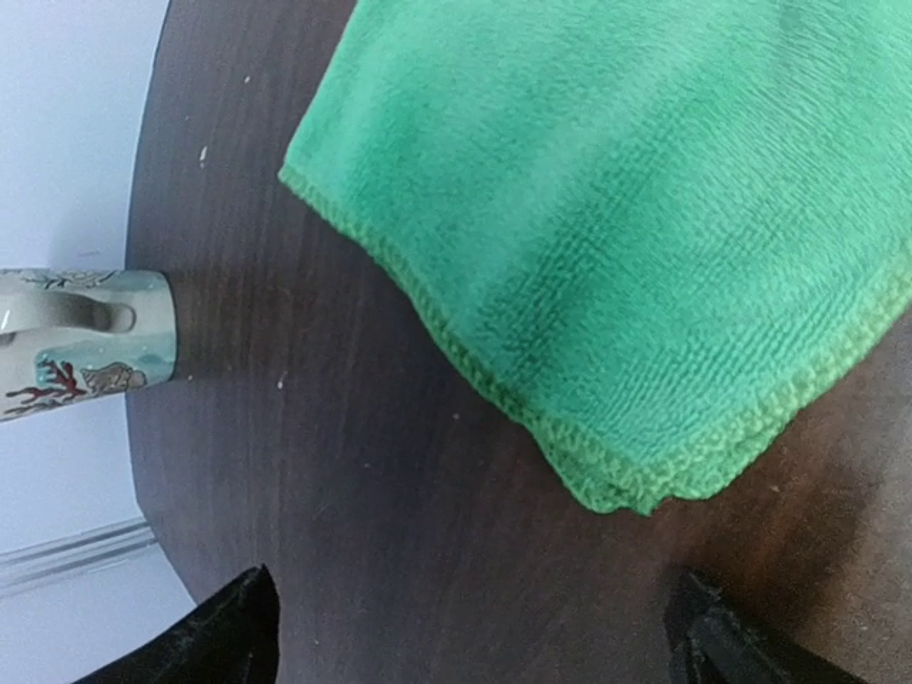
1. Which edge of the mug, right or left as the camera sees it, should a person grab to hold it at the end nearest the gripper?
right
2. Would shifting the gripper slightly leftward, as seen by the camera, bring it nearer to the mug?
yes
